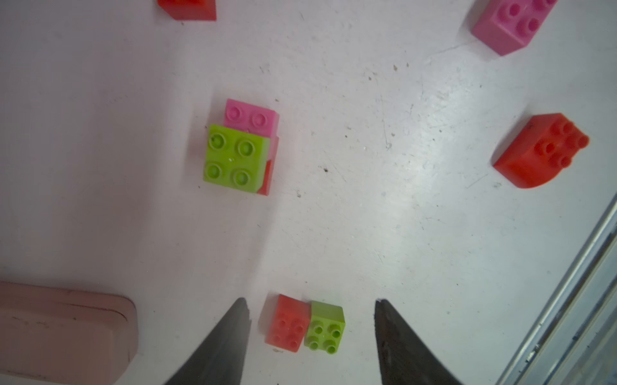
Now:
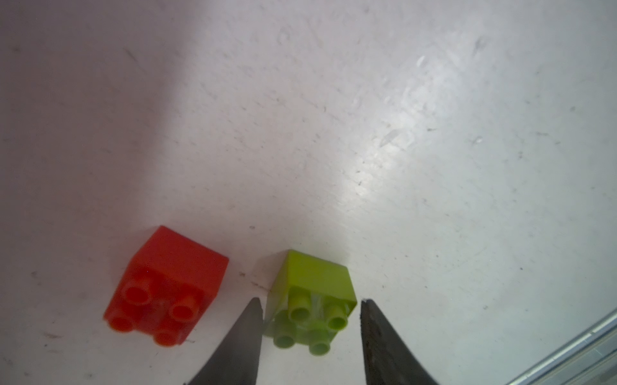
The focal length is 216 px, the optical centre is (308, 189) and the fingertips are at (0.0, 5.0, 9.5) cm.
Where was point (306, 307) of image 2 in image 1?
[320, 326]
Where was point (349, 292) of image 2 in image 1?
[342, 319]
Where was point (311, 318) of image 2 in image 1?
[323, 331]
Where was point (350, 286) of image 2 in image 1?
[343, 316]
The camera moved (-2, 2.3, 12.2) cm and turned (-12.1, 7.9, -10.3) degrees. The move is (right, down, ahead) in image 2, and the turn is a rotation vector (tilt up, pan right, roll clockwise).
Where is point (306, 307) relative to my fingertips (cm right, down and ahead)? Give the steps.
Match in image 1: (320, 326)
Lens distortion: small, but non-square pixels can throw off triangulation
Estimated depth ~ 8.1 cm
Right of the camera ~ -0.1 cm
Down from the camera ~ 4.1 cm
From the fingertips = (right, down, depth) - fingertips = (-0.1, 4.1, 8.1) - (0.0, 5.0, 9.5) = (-0.1, -0.9, -1.4) cm
If I closed now, would that point be between the fingertips? maybe
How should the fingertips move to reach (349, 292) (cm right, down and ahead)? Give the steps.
Match in image 1: (342, 319)
Lens distortion: small, but non-square pixels can throw off triangulation
Estimated depth ~ 9.3 cm
Right of the camera ~ 1.8 cm
Down from the camera ~ 4.1 cm
From the fingertips = (right, down, depth) - fingertips = (1.8, 4.1, 9.3) - (0.0, 5.0, 9.5) = (1.8, -0.9, -0.2) cm
If I closed now, would that point be between the fingertips? yes
